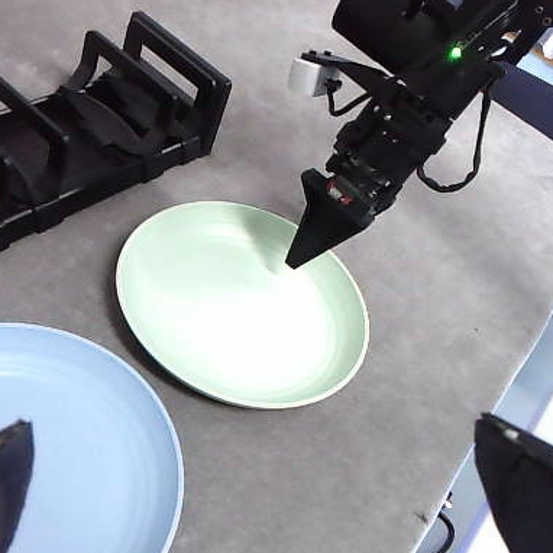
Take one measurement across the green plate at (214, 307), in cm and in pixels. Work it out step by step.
True size ≈ 20.2 cm
Opposite edges: (138, 226), (343, 386)
Size in pixels = √((343 - 138)² + (386 - 226)²) = 260 px
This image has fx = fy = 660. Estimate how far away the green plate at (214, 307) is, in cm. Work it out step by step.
Depth = focal length × true size / size in pixels = 660 × 20.2 / 260 = 51.3 cm
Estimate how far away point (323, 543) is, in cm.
41.8
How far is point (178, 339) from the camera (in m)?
0.481
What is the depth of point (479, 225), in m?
0.701
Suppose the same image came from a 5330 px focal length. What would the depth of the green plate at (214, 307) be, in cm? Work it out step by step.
Depth = focal length × true size / size in pixels = 5330 × 20.2 / 260 = 414.1 cm
